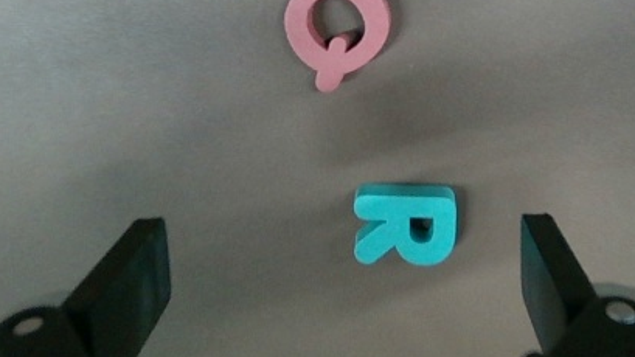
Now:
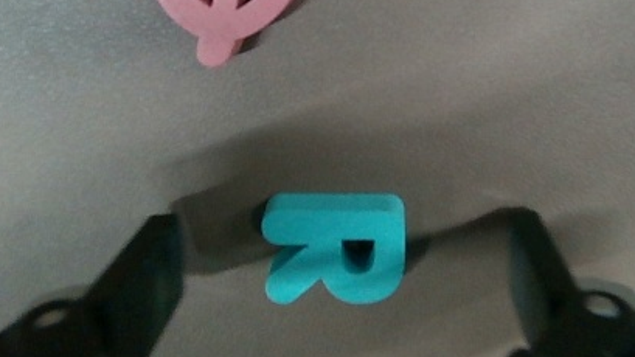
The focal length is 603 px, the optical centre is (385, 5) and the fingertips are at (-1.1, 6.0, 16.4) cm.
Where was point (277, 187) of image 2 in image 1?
[365, 177]
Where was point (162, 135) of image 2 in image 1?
[284, 138]
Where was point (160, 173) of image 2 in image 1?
[280, 166]
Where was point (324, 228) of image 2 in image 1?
[397, 209]
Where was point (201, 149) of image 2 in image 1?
[312, 149]
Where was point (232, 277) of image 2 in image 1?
[330, 242]
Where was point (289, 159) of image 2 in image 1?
[374, 157]
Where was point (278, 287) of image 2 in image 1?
[363, 251]
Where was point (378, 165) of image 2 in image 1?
[437, 165]
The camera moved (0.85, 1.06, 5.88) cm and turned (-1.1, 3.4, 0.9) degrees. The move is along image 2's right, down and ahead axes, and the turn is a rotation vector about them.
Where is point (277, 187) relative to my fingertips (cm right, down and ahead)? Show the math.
Same point in image 1: (365, 177)
Lens distortion: small
Corrected for the turn = (365, 177) rotated by (1.1, -3.4, -0.9) degrees = (332, 166)
Parallax in x = 332 − 277 = 55 px
Pixels from centre = 332 − 385 = -53 px
Depth = (focal length × move right − pixels from centre × move ahead) / parallax = (603 × 0.85 − (-53) × 5.88) / 55 = (512.55 − (-311.64)) / 55 = 824.19 / 55 = 15.0 cm
Right of the camera = (x − centre x) × depth / focal length = (277 − 385) × 15.0 / 603 = -2.7 cm
Down from the camera = (y − centre y) × depth / focal length = (187 − 5) × 15.0 / 603 = 4.5 cm
From the fingertips = (right, down, depth) − fingertips = (-2.7, 4.5, 15.0) − (-1.1, 6.0, 16.4) = (-1.6, -1.5, -1.4) cm
If I closed now, would that point be between the fingertips? maybe
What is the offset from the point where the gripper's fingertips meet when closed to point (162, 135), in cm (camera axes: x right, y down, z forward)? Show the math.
Same point in image 1: (284, 138)
Lens distortion: small
Corrected for the turn = (284, 138) rotated by (1.1, -3.4, -0.9) degrees = (249, 129)
Parallax in x = 249 − 162 = 87 px
Pixels from centre = 249 − 385 = -136 px
Depth = (focal length × move right − pixels from centre × move ahead) / parallax = (603 × 0.85 − (-136) × 5.88) / 87 = (512.55 − (-799.68)) / 87 = 1312.23 / 87 = 15.1 cm
Right of the camera = (x − centre x) × depth / focal length = (162 − 385) × 15.1 / 603 = -5.6 cm
Down from the camera = (y − centre y) × depth / focal length = (135 − 5) × 15.1 / 603 = 3.3 cm
From the fingertips = (right, down, depth) − fingertips = (-5.6, 3.3, 15.1) − (-1.1, 6.0, 16.4) = (-4.5, -2.7, -1.3) cm
If I closed now, would that point be between the fingertips? no
